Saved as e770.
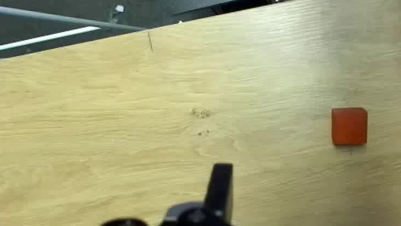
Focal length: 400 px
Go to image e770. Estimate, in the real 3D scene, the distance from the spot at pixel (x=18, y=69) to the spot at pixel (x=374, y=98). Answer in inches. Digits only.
18.6
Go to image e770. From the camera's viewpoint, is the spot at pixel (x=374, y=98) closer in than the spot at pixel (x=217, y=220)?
no
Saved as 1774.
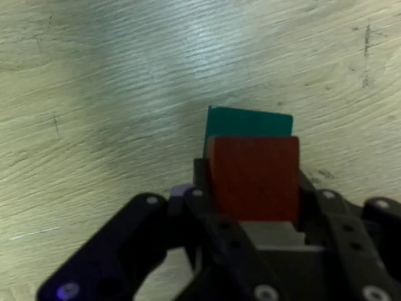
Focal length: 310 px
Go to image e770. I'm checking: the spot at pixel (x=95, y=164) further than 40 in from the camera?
no
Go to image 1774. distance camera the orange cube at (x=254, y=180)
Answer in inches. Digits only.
5.6
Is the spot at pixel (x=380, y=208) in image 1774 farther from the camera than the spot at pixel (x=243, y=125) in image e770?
no
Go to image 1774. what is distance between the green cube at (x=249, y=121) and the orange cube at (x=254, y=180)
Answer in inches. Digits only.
2.4
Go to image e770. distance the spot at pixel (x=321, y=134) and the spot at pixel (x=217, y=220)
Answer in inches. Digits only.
16.3
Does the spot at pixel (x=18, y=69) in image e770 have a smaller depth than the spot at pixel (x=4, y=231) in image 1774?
no
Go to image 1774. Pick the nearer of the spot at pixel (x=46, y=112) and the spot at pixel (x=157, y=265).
spot at pixel (x=157, y=265)
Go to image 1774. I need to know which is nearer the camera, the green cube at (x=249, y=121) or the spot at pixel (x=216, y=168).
spot at pixel (x=216, y=168)
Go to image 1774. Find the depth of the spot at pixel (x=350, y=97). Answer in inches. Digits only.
9.0
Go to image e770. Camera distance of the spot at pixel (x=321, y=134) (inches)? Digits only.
19.7
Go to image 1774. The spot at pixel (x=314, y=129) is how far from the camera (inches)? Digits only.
9.1
